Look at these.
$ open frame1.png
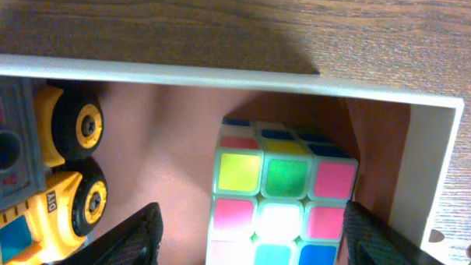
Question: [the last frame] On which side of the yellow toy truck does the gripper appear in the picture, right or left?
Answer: right

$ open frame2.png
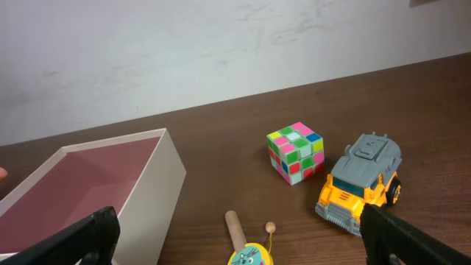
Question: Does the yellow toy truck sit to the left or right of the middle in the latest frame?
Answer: right

